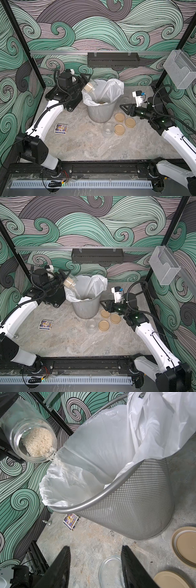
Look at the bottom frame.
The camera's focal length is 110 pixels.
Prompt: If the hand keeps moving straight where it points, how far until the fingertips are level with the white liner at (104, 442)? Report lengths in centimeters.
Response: 29.7

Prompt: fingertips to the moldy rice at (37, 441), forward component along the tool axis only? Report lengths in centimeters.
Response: 16.9

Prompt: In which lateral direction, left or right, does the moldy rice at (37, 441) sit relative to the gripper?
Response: left

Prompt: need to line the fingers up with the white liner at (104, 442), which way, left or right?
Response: right

